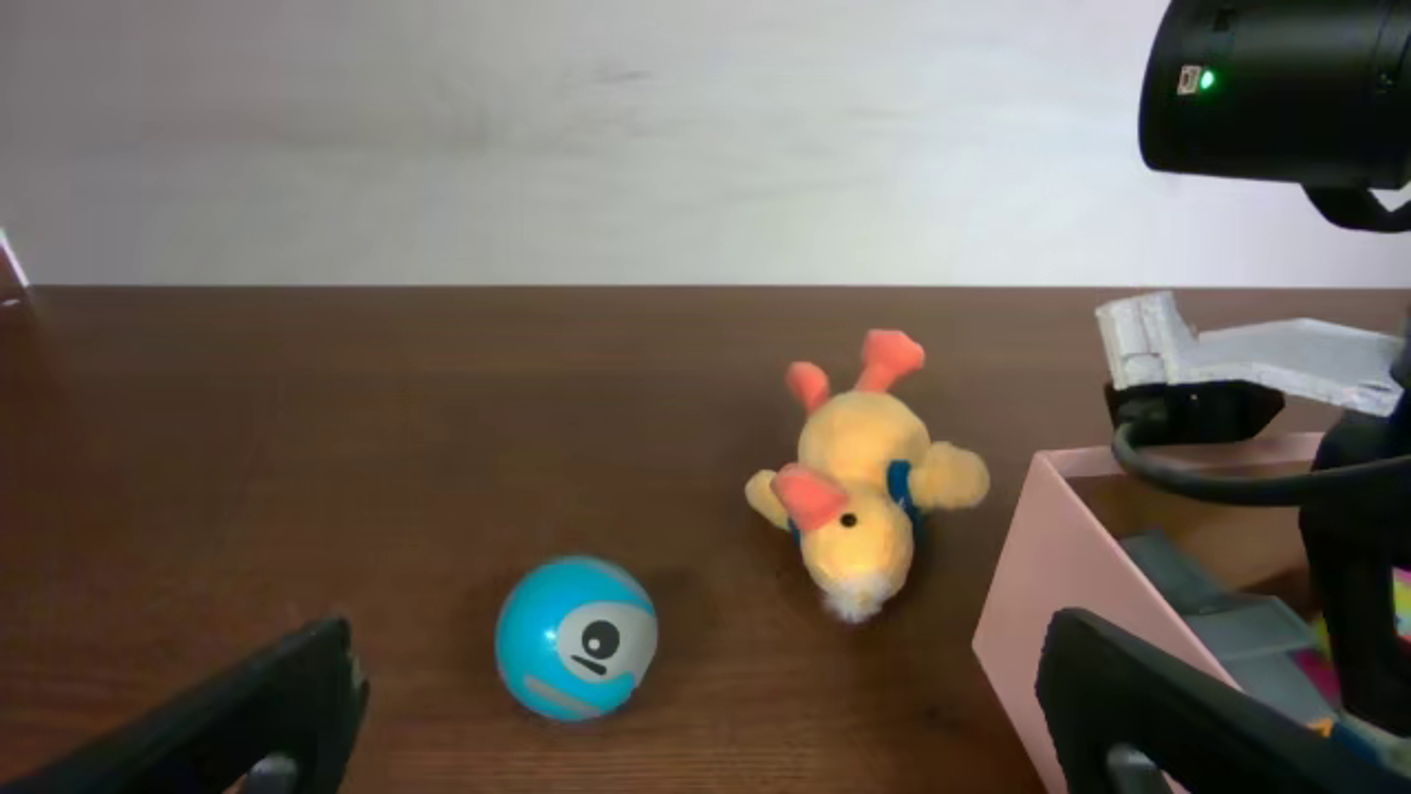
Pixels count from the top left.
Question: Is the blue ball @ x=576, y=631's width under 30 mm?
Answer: no

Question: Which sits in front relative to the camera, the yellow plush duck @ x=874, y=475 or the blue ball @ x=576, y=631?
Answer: blue ball

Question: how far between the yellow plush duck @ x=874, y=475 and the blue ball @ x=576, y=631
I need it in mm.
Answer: 154

